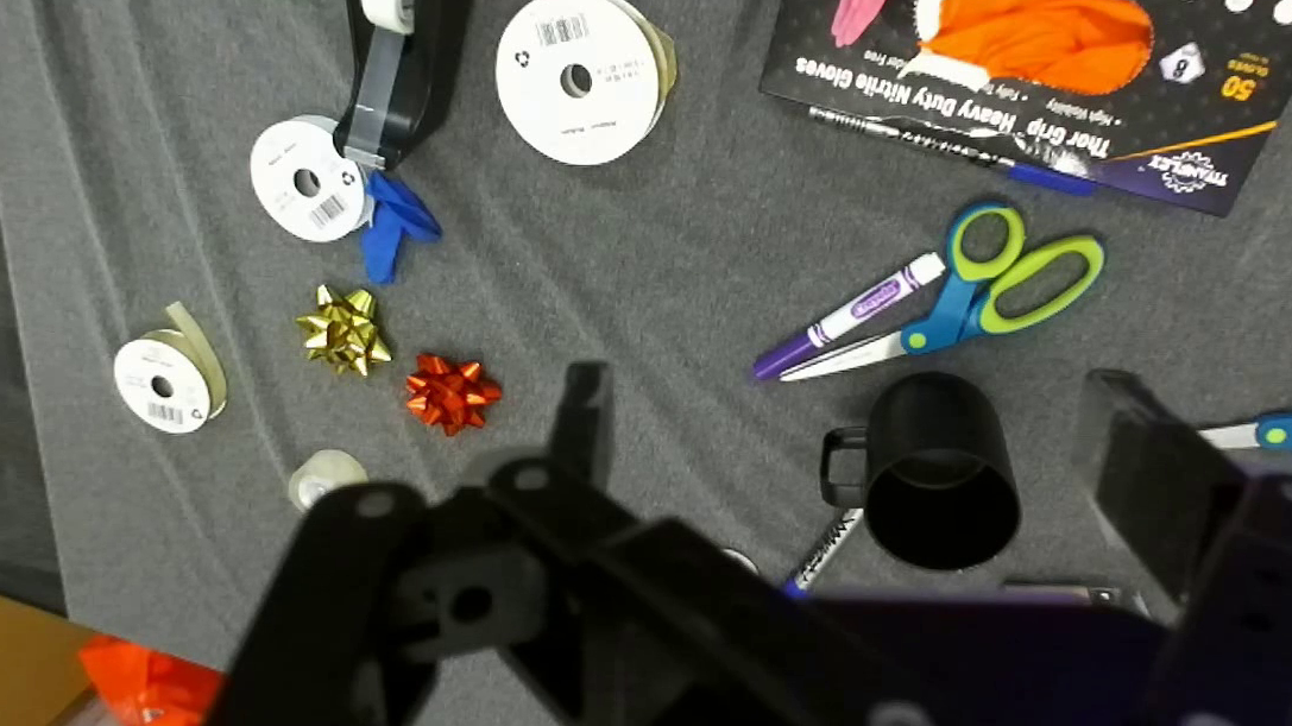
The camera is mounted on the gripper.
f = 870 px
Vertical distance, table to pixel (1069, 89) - 6.3 cm
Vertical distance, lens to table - 53.0 cm
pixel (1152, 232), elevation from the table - 0.0 cm
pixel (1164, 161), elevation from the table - 6.1 cm
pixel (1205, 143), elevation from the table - 6.2 cm
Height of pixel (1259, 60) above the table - 6.3 cm
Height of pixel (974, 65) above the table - 6.3 cm
